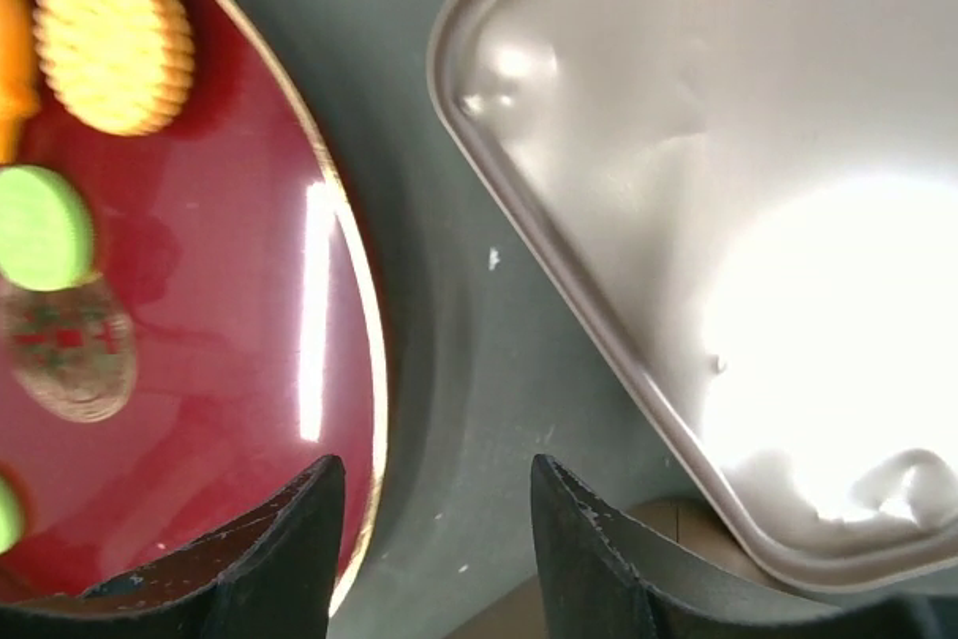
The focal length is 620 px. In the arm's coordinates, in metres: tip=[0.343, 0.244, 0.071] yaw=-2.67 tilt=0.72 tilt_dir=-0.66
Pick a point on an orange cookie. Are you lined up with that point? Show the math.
Orange cookie: pixel (116, 56)
Where the gripper would land, going straight down: (494, 413)
Gap right in the picture: about -0.110 m
Gap up in the picture: about 0.106 m
Picture right, in the arm's axes = (cos(yaw), sin(yaw)) = (cos(-2.67), sin(-2.67)) = (-0.891, -0.454)
Picture up, in the arm's axes = (-sin(yaw), cos(yaw)) = (0.454, -0.891)
Move = gap right * picture right + gap up * picture up = -0.110 * (-0.891, -0.454) + 0.106 * (0.454, -0.891) = (0.146, -0.045) m
Goal = tip + move = (0.343, 0.244) + (0.146, -0.045) = (0.489, 0.199) m
Length of the move = sqrt(0.146^2 + (-0.045)^2) = 0.153 m
Lined up (within 0.02 m)? 0.153 >= 0.02, so no
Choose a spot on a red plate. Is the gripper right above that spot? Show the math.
Red plate: pixel (250, 356)
Where the gripper would land, going straight down: (494, 413)
Gap right in the picture: about -0.087 m
Gap up in the picture: about 0.013 m
Picture right, in the arm's axes = (cos(yaw), sin(yaw)) = (cos(-2.67), sin(-2.67)) = (-0.891, -0.454)
Picture up, in the arm's axes = (-sin(yaw), cos(yaw)) = (0.454, -0.891)
Move = gap right * picture right + gap up * picture up = -0.087 * (-0.891, -0.454) + 0.013 * (0.454, -0.891) = (0.083, 0.028) m
Goal = tip + move = (0.343, 0.244) + (0.083, 0.028) = (0.426, 0.272) m
Length of the move = sqrt(0.083^2 + 0.028^2) = 0.088 m
Lined up (within 0.02 m)? 0.088 >= 0.02, so no
